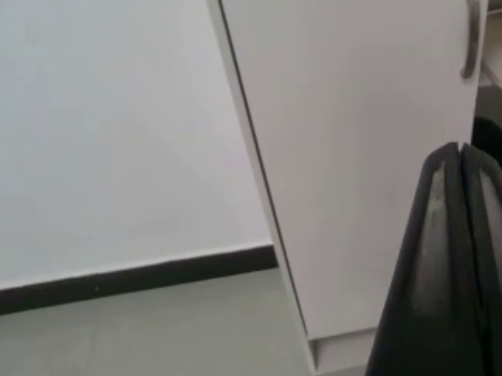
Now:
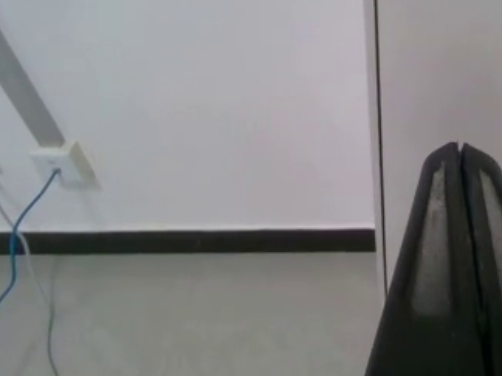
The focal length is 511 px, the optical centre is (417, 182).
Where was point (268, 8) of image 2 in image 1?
[126, 30]
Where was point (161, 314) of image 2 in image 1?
[61, 372]
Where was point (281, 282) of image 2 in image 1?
[193, 314]
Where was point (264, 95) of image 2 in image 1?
[139, 121]
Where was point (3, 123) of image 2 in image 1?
out of view
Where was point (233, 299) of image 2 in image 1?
[142, 341]
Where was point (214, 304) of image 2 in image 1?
[121, 350]
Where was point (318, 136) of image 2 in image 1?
[207, 158]
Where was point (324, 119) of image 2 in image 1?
[210, 139]
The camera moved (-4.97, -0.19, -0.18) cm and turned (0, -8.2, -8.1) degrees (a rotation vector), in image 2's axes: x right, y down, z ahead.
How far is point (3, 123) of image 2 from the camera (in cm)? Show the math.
Same point in image 1: out of view, so can't triangulate
Depth by eye: about 96.8 cm
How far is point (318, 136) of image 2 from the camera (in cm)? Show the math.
Same point in image 1: (207, 158)
Lens distortion: small
With the camera's turn undone = (207, 158) rotated by (0, 8.2, 8.1) degrees = (293, 136)
Disparity in x = 293 - 318 = -25 px
Pixels from centre = 293 - 417 = -124 px
Depth = (focal length * move right - pixels from centre * move ahead) / disparity = (511 * (-4.97) - (-124) * (-0.18)) / (-25) = (-2539.67 - 22.32) / (-25) = -2561.99 / (-25) = 102.5 cm
